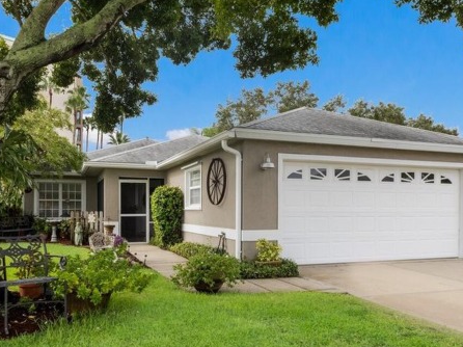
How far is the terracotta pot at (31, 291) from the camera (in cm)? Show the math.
Opposite edges: (18, 291), (44, 291)
Real size ≈ 32.9 cm
Apparent size = 44 - 18 = 26 px
Focal length ≈ 410 px
Depth = focal length * real size / apparent size = 410 * 32.9 / 26 = 518.8 cm
